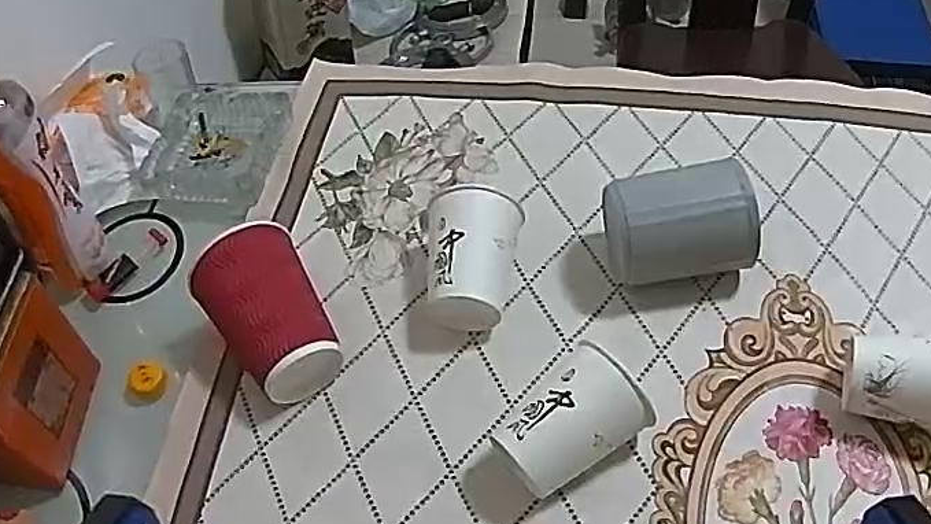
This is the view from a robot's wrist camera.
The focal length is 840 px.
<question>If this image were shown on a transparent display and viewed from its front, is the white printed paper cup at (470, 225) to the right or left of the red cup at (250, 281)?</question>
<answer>right</answer>
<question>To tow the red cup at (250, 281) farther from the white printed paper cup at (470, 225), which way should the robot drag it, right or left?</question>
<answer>left</answer>
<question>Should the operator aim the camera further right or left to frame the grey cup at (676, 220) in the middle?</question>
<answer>right</answer>
